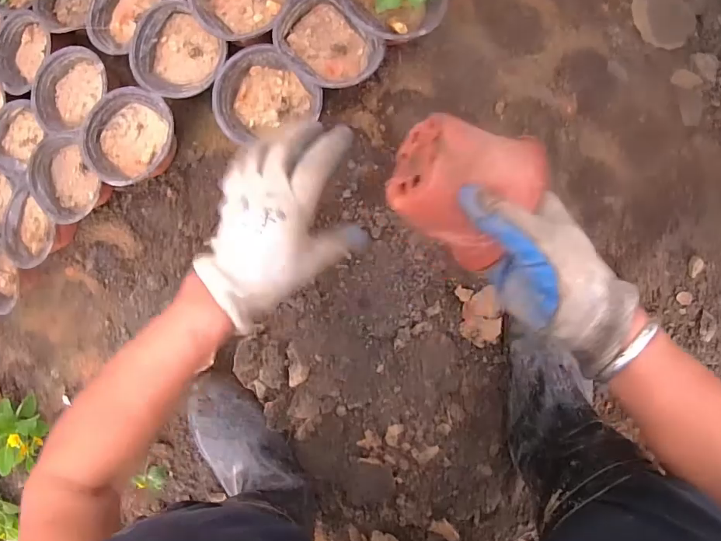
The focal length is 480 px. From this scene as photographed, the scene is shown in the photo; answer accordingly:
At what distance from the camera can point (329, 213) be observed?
1.641 feet

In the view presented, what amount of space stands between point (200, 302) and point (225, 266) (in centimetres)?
3.2

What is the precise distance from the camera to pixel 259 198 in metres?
0.337

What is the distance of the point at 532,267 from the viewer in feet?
0.877

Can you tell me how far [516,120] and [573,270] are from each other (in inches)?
10.70

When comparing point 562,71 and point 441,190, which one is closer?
point 441,190

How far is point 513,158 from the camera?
0.285 m

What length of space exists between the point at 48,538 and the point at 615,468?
0.389 metres

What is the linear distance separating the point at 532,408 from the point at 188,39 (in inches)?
20.06

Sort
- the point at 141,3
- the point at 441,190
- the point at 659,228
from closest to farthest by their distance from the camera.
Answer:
the point at 441,190 → the point at 141,3 → the point at 659,228

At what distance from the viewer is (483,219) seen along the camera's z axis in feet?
0.925

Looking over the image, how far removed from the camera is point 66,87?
43.6 cm

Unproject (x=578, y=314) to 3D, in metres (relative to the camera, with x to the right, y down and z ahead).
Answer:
(0.132, 0.024, 0.264)

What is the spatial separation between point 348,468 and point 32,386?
0.475 meters

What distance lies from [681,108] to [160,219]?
0.625m

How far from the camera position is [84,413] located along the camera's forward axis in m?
0.284

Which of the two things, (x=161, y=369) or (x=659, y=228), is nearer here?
(x=161, y=369)

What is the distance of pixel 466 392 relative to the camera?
1.638ft

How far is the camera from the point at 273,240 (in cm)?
33.1

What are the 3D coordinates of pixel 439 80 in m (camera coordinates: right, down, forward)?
(0.086, -0.198, 0.468)

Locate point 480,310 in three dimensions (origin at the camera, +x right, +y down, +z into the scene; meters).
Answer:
(0.130, 0.042, 0.505)

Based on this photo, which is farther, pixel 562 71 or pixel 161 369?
pixel 562 71

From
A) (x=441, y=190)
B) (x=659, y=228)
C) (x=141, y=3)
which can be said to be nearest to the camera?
(x=441, y=190)
